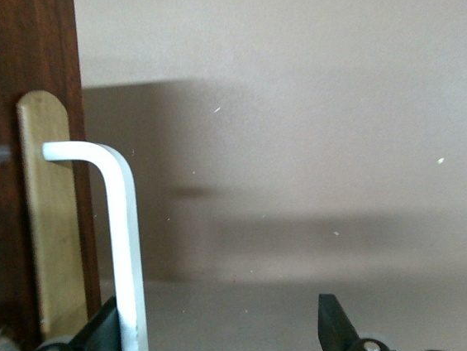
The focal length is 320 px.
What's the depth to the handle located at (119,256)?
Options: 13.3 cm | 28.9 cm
13.3 cm
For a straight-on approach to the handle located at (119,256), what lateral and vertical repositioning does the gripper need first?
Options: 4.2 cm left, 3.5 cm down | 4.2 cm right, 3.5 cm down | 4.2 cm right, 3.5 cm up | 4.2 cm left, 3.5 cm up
4.2 cm left, 3.5 cm up
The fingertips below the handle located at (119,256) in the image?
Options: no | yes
yes
